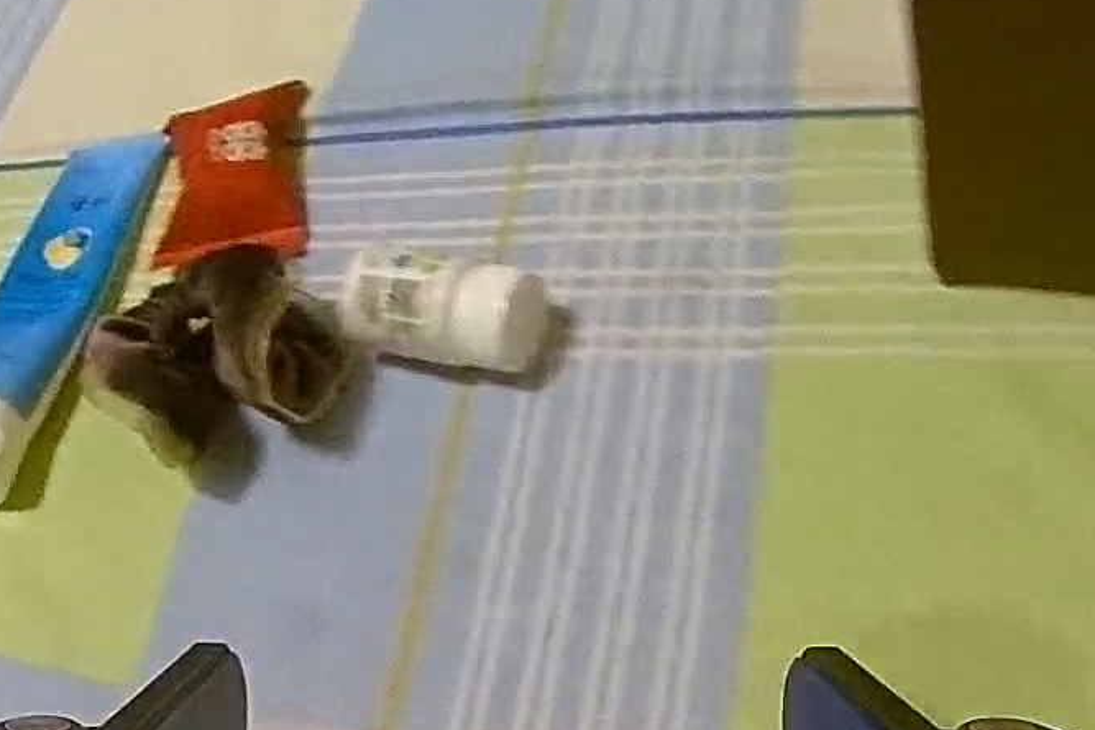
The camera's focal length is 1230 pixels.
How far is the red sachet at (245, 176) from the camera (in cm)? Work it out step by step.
Actual span ≈ 3.9 cm
Edges: (173, 176), (304, 176)
Apparent span = 304 - 173 = 131 px
Distance from the camera = focal length × actual span / apparent span = 1230 × 3.9 / 131 = 36.6 cm
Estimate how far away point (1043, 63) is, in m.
0.207
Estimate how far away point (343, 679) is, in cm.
27.4
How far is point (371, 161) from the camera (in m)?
0.358
